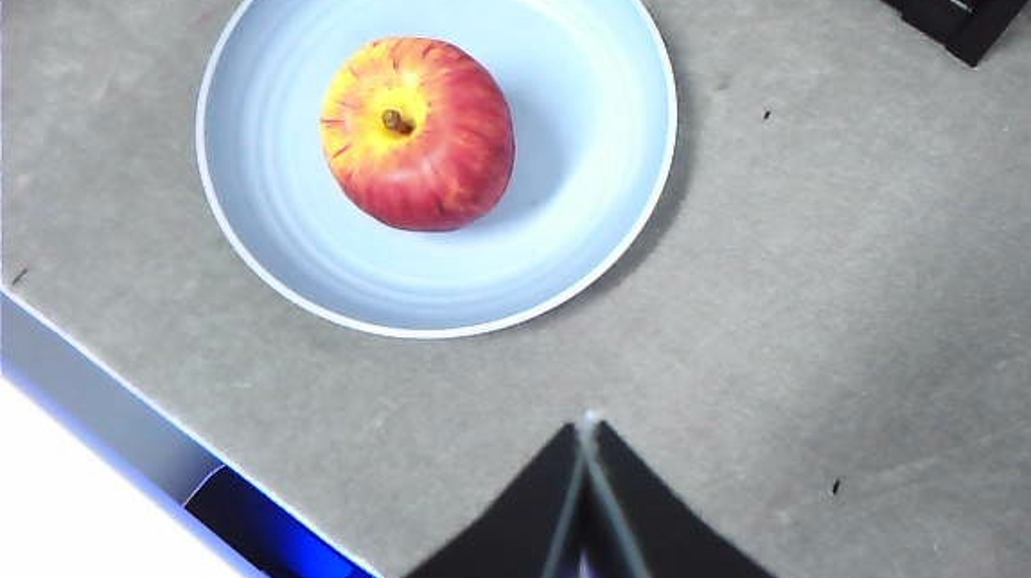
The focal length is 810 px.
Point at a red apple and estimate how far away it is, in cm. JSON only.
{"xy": [421, 133], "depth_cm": 28.9}
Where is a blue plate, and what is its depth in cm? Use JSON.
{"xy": [575, 56], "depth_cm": 37.5}
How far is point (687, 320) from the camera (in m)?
0.343
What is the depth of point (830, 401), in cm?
33.3
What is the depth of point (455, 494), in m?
0.321
